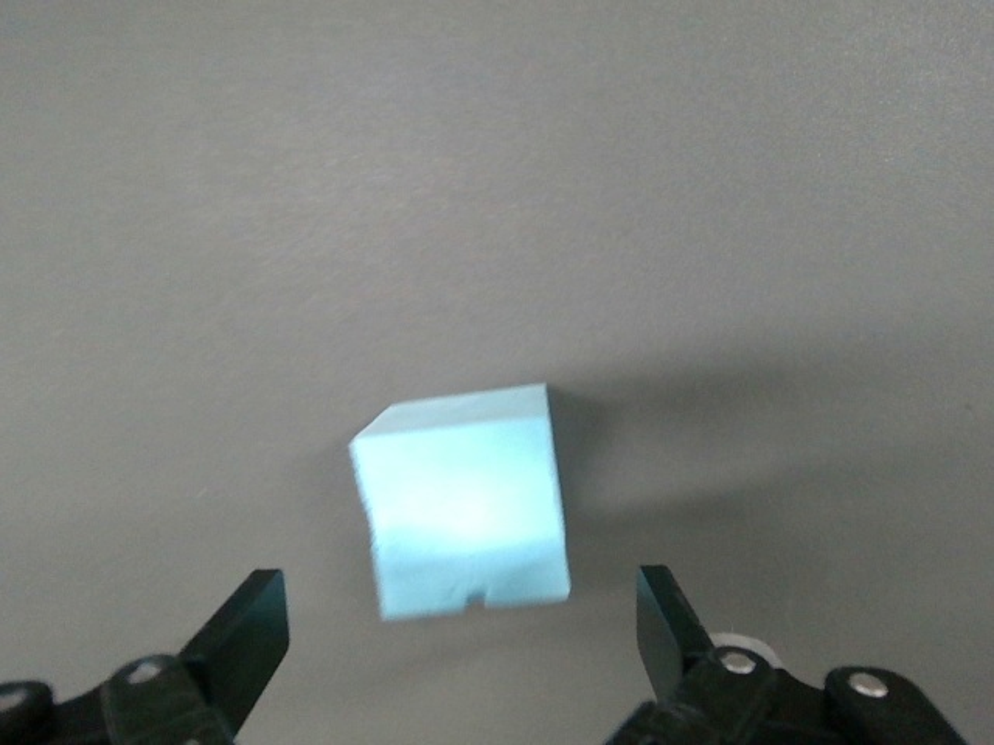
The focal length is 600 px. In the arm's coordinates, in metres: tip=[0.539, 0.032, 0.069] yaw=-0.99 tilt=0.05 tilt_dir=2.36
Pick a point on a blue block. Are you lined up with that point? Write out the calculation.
Blue block: at (457, 480)
Going straight down, the gripper lands at: (473, 568)
Offset right in the image ≈ -0.004 m
Offset up in the image ≈ 0.029 m
Image right, in the arm's axes = (cos(yaw), sin(yaw)) = (cos(-0.99), sin(-0.99)) = (0.549, -0.836)
Image up, in the arm's axes = (-sin(yaw), cos(yaw)) = (0.836, 0.549)
Move = offset right × image right + offset up × image up = -0.004 × (0.549, -0.836) + 0.029 × (0.836, 0.549) = (0.022, 0.019) m
Target = tip + move = (0.539, 0.032) + (0.022, 0.019) = (0.561, 0.051) m
Distance to move = √(0.022² + 0.019²) = 0.029 m
Lined up (within 0.02 m)? 0.029 ≥ 0.02, so no
